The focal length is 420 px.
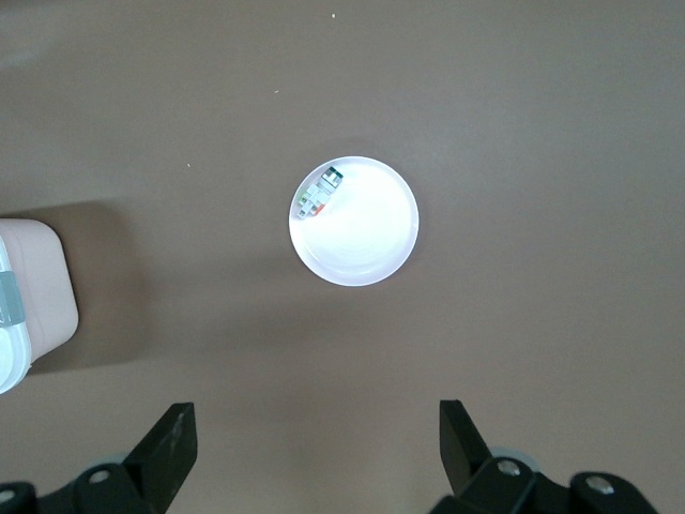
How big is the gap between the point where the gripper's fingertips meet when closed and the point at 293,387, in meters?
0.51

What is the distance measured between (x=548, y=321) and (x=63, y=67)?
80.5cm

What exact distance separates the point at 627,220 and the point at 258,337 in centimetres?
56.9

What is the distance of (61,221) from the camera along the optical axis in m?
0.63

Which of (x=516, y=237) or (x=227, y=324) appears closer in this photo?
(x=516, y=237)

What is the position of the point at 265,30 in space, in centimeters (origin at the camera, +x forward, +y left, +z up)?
(57.6, 11.1, 31.9)

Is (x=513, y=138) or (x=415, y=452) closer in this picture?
(x=513, y=138)

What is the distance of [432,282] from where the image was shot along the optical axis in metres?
0.61

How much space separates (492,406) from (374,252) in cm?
30.3

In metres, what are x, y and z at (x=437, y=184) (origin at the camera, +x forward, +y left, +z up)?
(0.593, -0.132, 0.106)

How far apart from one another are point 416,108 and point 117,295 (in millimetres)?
534

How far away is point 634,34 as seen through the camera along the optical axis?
551 millimetres

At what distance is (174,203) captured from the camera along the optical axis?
618 millimetres

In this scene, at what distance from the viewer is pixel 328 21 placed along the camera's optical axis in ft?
1.87

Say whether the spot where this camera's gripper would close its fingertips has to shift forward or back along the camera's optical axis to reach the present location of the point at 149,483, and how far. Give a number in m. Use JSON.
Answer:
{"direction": "back", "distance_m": 0.049}

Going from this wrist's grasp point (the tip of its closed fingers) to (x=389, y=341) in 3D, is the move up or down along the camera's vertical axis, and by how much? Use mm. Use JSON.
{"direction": "down", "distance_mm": 65}

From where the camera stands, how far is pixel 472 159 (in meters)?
0.59

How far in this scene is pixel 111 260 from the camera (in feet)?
2.09

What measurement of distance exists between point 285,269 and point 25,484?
52.6 centimetres

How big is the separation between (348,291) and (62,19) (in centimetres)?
56.8

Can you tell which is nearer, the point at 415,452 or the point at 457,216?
the point at 457,216

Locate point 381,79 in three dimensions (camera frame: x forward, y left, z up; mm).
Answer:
(577, -51, 250)

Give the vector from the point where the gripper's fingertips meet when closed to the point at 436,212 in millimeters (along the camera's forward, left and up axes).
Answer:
(435, -142, 126)

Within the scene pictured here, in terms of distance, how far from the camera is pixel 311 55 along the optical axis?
577mm

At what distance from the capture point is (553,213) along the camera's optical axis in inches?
23.23
